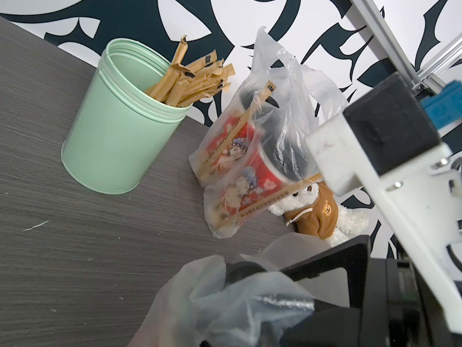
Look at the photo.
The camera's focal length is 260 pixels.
> The mint-green cup and the plastic carrier bag at pixel [274, 169]: which of them is farther from the lens?
plastic carrier bag
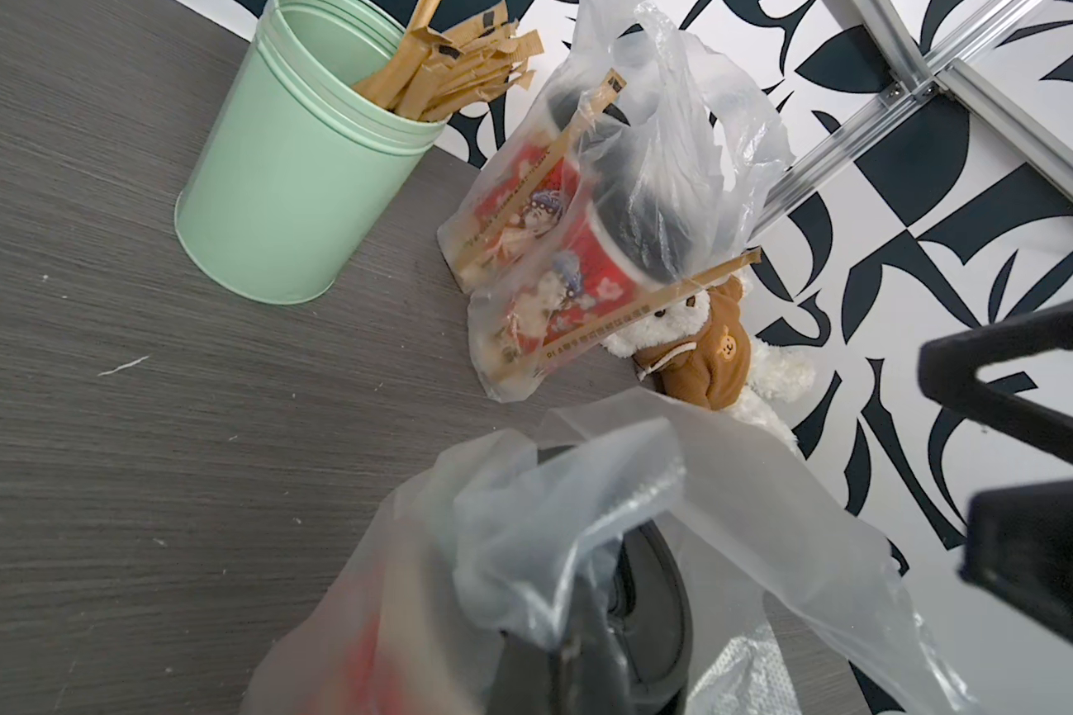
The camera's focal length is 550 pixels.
> The plastic carrier bag at pixel [676, 140] and the mint-green cup: which of them is farther from the lens?
plastic carrier bag
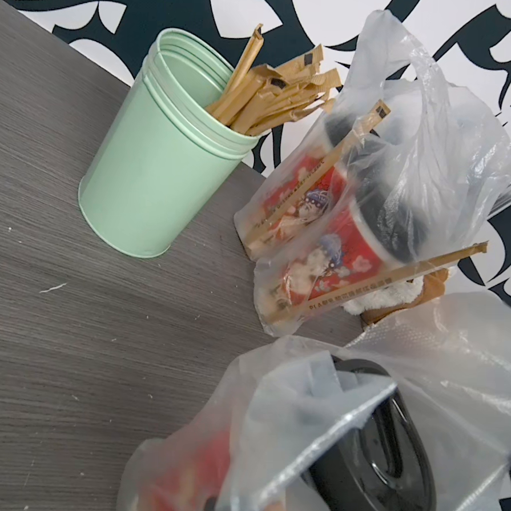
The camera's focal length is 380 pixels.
> The mint-green cup and the plastic carrier bag at pixel [369, 209]: which of them is farther from the lens?
plastic carrier bag
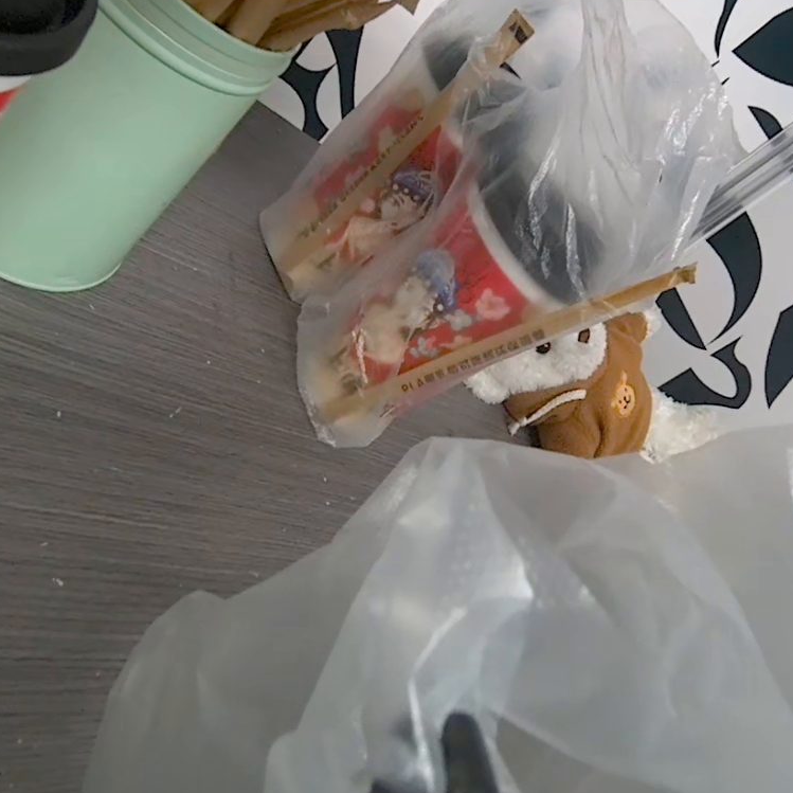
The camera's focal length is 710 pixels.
> The mint-green cup and the plastic carrier bag at pixel [509, 235]: which of them is farther from the lens?
plastic carrier bag
